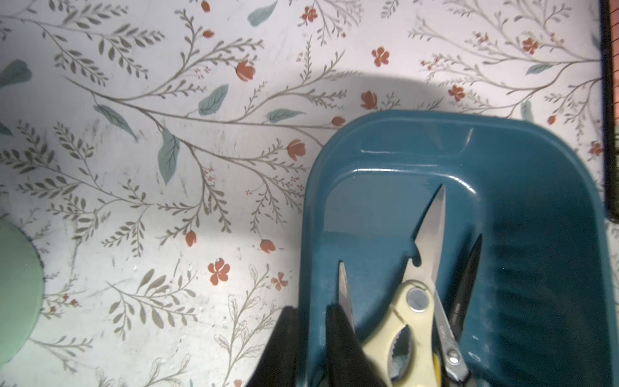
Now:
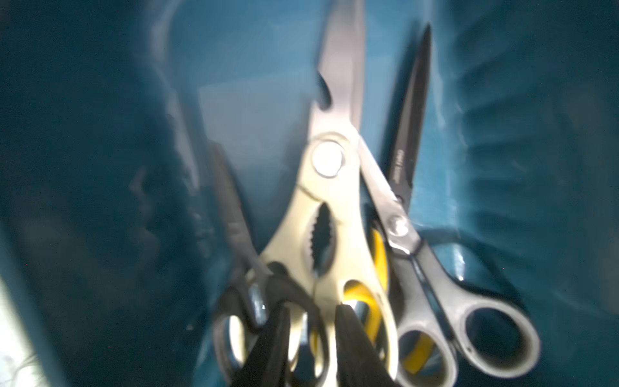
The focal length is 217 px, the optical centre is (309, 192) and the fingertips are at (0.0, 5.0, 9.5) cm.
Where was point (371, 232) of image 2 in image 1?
[434, 356]
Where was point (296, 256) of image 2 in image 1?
[384, 360]
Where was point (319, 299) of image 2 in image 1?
out of view
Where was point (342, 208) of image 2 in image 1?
[421, 334]
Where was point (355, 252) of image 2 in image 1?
[426, 369]
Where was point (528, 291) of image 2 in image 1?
out of view
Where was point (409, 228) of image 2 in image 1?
[460, 361]
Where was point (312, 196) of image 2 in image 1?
[401, 319]
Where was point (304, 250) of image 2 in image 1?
[389, 357]
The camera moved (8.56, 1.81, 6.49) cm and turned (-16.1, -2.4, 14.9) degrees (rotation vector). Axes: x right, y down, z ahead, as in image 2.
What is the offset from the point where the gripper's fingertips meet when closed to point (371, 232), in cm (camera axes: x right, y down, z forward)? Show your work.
Match in image 1: (434, 356)
Lens distortion: small
Without the rotation = (434, 356) rotated by (16.1, 2.4, -14.9) degrees = (456, 246)
Shift in x = 456 - 371 = 85 px
Pixels from centre = 456 - 309 = 147 px
Depth = (focal length × move right - pixels from centre × move ahead) / shift = (217 × 8.56 - 147 × 6.49) / 85 = (1857.52 - 954.03) / 85 = 903.49 / 85 = 10.6 cm
Right of the camera ≈ 3.1 cm
Down from the camera ≈ 1.8 cm
Offset = (right, down, depth) - fingertips = (3.1, 1.8, 10.6) - (0.0, 5.0, 9.5) = (3.1, -3.2, 1.1) cm
Is that point where the fingertips would close? no
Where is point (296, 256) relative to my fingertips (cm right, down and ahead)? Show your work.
Match in image 1: (384, 360)
Lens distortion: small
Without the rotation = (384, 360) rotated by (16.1, 2.4, -14.9) degrees = (412, 259)
Shift in x = 412 - 296 = 116 px
Pixels from centre = 412 - 309 = 103 px
Depth = (focal length × move right - pixels from centre × move ahead) / shift = (217 × 8.56 - 103 × 6.49) / 116 = (1857.52 - 668.47) / 116 = 1189.05 / 116 = 10.3 cm
Right of the camera ≈ -0.6 cm
Down from the camera ≈ 2.8 cm
Offset = (right, down, depth) - fingertips = (-0.6, 2.8, 10.3) - (0.0, 5.0, 9.5) = (-0.6, -2.2, 0.8) cm
Is that point where the fingertips would close? no
